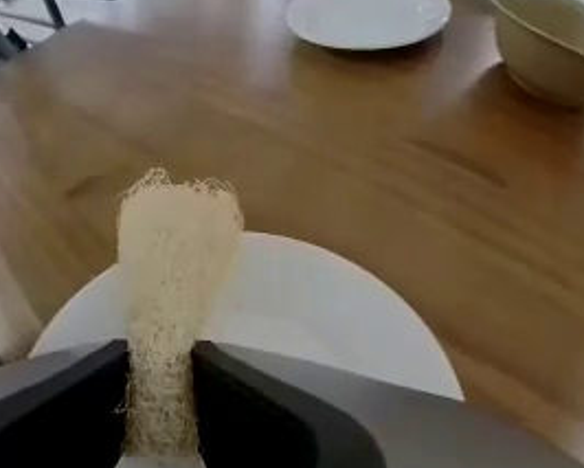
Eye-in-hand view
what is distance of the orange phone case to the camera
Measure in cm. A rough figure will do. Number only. no orange phone case visible
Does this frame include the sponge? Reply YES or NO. YES
